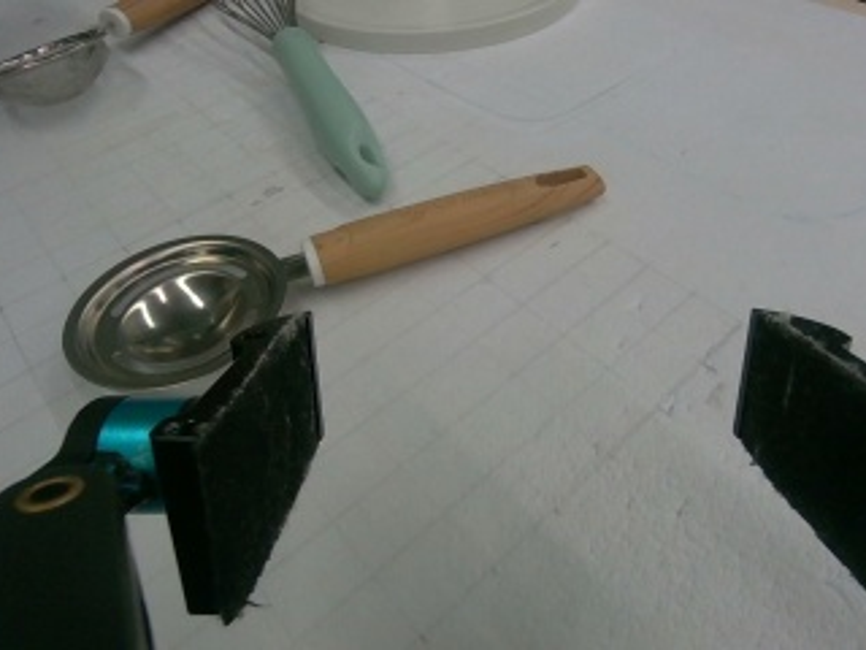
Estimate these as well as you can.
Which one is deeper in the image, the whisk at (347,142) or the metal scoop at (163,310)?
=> whisk
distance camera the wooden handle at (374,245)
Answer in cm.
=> 21
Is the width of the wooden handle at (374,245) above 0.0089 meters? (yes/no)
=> yes
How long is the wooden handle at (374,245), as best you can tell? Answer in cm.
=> 12
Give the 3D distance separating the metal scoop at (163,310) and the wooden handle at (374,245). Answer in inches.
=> 3
